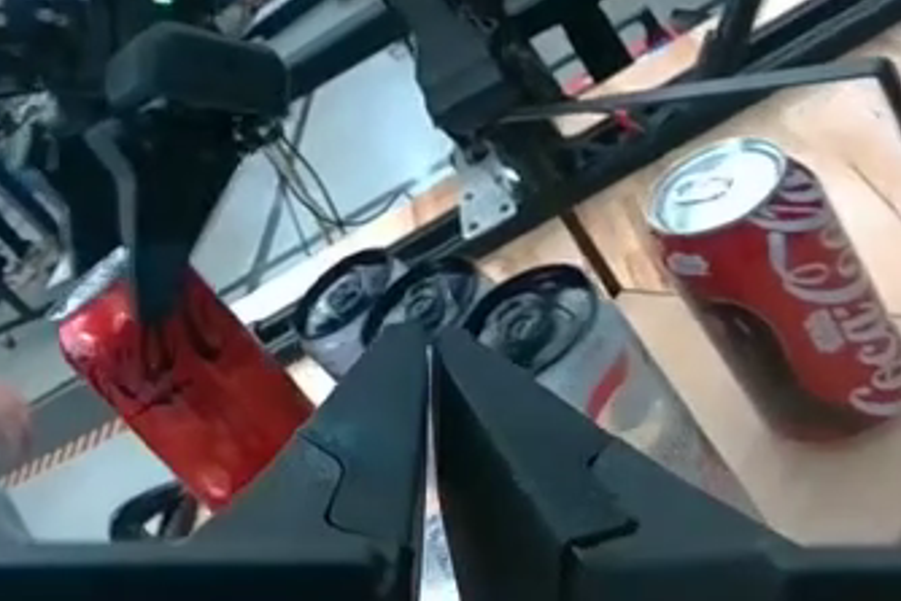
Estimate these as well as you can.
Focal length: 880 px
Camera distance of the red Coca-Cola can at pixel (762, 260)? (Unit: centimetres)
It's about 31 cm away.

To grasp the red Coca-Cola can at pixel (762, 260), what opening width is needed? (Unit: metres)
About 0.06 m.

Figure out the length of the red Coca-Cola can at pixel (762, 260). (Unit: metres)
Roughly 0.13 m at its longest.

